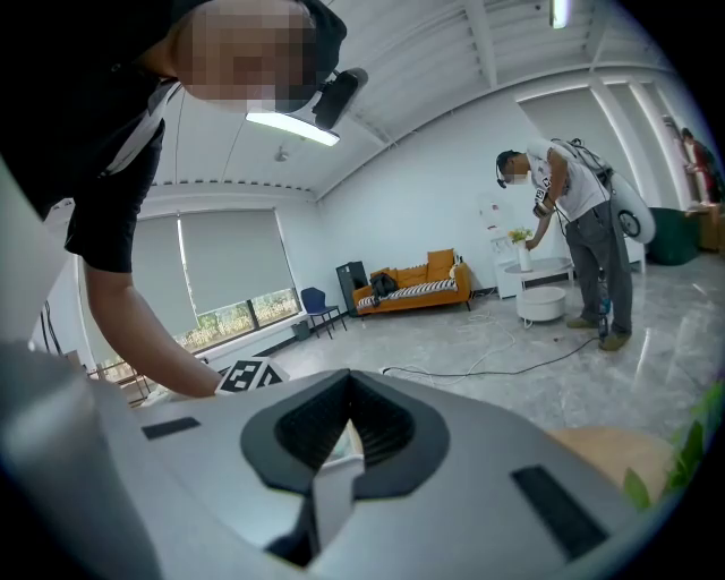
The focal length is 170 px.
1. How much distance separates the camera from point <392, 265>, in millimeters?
~2996 mm
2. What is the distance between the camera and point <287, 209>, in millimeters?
~3162 mm
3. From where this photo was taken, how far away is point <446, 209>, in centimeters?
~217.8 cm
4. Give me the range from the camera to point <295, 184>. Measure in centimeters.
~301.2 cm
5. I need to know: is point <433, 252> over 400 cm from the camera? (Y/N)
N
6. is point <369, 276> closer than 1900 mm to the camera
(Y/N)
N
